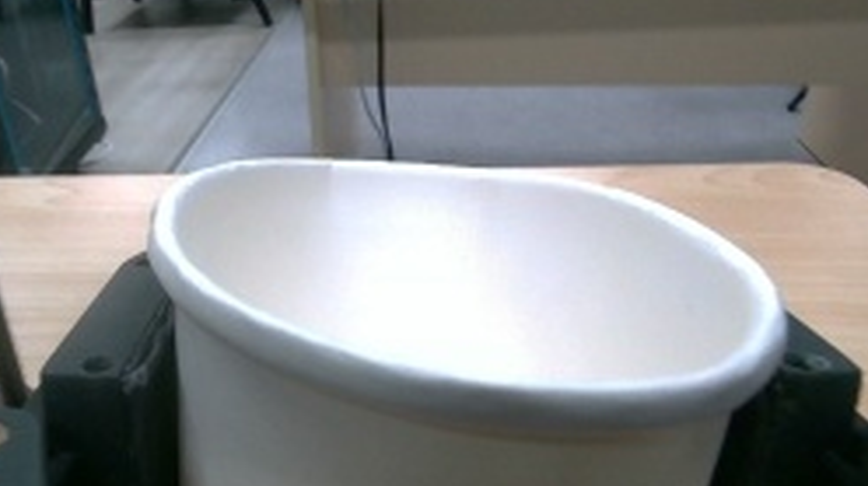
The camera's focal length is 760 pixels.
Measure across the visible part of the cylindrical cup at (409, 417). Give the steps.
True size: about 4.7 cm
Endpoints: (183, 417), (726, 417)
Apparent size = 726 - 183 = 543 px
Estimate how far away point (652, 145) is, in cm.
193.8
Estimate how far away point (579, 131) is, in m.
2.032
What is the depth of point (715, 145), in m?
1.919
